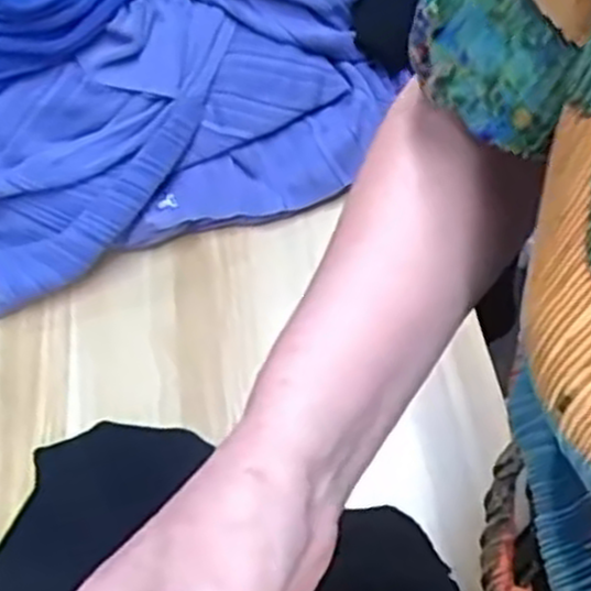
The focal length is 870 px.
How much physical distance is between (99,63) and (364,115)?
0.221 m

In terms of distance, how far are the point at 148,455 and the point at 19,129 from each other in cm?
30.9

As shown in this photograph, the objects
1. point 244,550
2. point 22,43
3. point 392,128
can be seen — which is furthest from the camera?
point 22,43

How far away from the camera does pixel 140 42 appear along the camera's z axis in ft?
2.318

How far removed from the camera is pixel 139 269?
71.6 cm

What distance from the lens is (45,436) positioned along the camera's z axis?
2.130 feet

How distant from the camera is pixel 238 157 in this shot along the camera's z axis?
723 millimetres

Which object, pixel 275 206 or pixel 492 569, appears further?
pixel 275 206

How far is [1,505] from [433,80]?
45.3 centimetres

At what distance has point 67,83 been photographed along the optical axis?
2.320ft

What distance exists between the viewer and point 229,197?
719 millimetres

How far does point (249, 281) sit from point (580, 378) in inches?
19.57

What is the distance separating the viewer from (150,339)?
27.74 inches

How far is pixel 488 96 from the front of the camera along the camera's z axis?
0.293 meters

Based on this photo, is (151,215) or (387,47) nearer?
(151,215)

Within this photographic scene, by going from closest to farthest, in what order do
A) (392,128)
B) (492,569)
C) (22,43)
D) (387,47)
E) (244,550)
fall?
(244,550)
(392,128)
(492,569)
(22,43)
(387,47)

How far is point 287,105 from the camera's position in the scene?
2.402 ft

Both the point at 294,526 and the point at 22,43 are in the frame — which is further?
the point at 22,43

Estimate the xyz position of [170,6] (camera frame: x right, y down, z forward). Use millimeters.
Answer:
(-105, -244, 725)

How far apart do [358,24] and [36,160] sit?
0.304 metres

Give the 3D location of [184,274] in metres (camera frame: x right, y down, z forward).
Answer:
(-0.091, -0.018, 0.715)

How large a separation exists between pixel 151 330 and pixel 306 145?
20.0 cm

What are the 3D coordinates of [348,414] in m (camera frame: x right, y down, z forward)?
(0.018, 0.039, 0.288)
